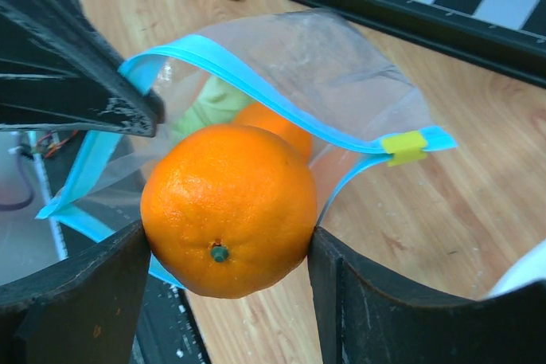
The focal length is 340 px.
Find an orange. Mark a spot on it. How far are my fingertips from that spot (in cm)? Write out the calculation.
Where the fingertips would meet: at (228, 230), depth ≈ 14.9 cm
Orange: at (228, 198), depth ≈ 11.7 cm
Ahead = object depth − fingertip depth = 11.7 − 14.9 = -3.2 cm
Right of the fingertips ≈ 0.1 cm
Down from the fingertips ≈ -1.5 cm
Total distance = √(ahead² + right² + down²) = √((-3.2)² + 0.1² + (-1.5)²) = 3.5 cm
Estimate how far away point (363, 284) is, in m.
0.080
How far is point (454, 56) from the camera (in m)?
0.317
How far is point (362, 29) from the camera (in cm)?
35.3
